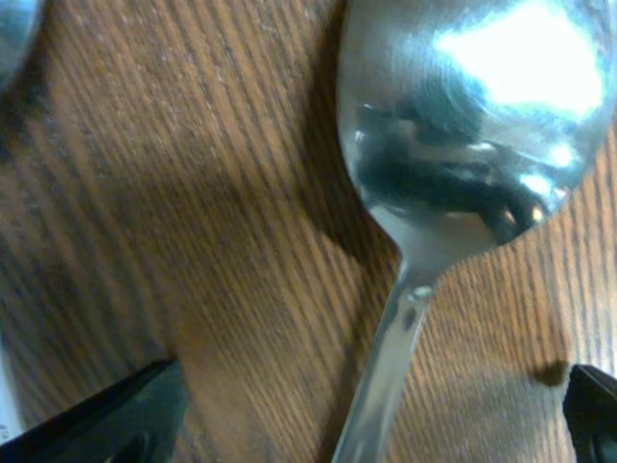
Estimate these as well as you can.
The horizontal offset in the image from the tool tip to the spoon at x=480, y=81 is 1.6 centimetres to the right.
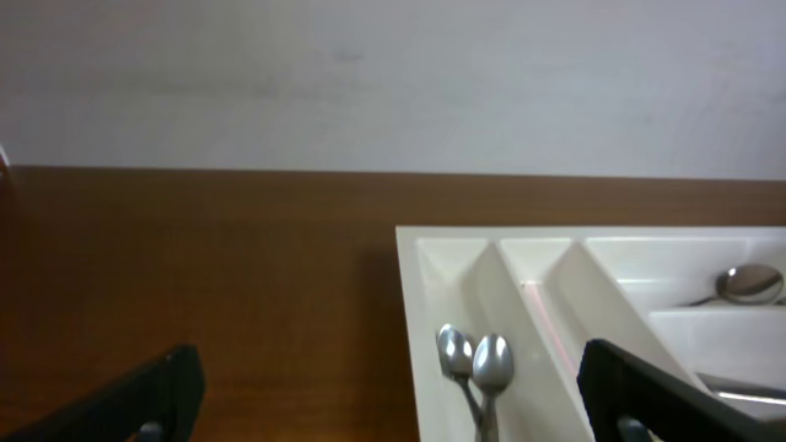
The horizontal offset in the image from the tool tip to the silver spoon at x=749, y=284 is 33.9 centimetres to the right.
